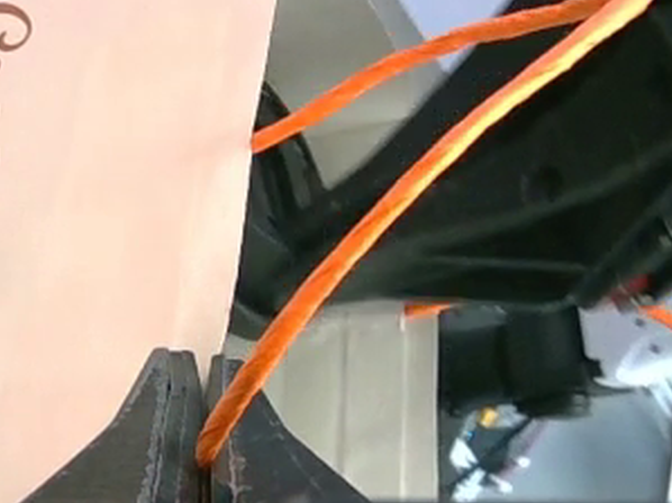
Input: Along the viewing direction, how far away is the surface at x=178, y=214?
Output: about 16.5 cm
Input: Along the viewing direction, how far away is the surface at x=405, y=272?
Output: about 23.1 cm
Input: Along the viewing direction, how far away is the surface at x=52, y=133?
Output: about 18.6 cm
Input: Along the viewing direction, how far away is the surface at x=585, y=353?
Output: about 60.5 cm
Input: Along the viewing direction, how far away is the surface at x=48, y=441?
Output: about 16.2 cm
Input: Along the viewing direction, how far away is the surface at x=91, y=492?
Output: about 8.1 cm
